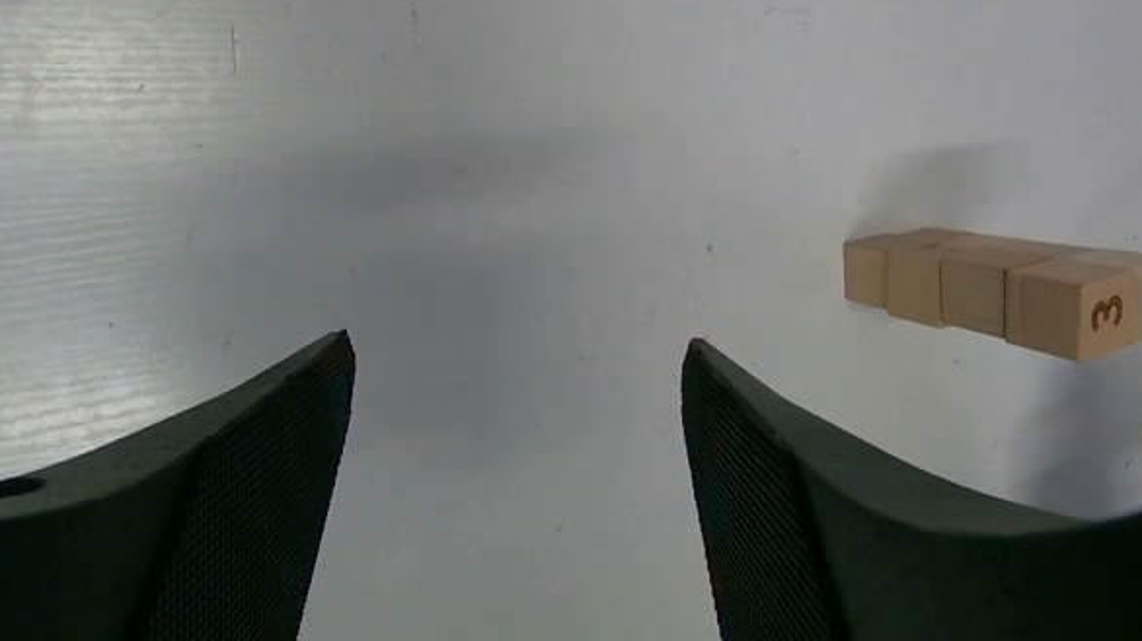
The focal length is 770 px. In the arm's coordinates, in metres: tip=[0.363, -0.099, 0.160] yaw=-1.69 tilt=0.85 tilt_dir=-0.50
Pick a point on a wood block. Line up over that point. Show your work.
Wood block: at (1076, 308)
Spot straight below the gripper: (373, 262)
Offset right in the picture ≈ 0.232 m
Offset up in the picture ≈ -0.011 m
Picture right, in the arm's axes = (cos(yaw), sin(yaw)) = (cos(-1.69), sin(-1.69)) = (-0.119, -0.993)
Picture up, in the arm's axes = (-sin(yaw), cos(yaw)) = (0.993, -0.119)
Move = offset right · picture right + offset up · picture up = 0.232 · (-0.119, -0.993) + (-0.011) · (0.993, -0.119) = (-0.039, -0.229) m
New position = tip + move = (0.363, -0.099) + (-0.039, -0.229) = (0.324, -0.328) m
Length of the move = √((-0.039)² + (-0.229)²) = 0.232 m
Lined up before the move (within 0.02 m)? 0.232 ≥ 0.02, so no
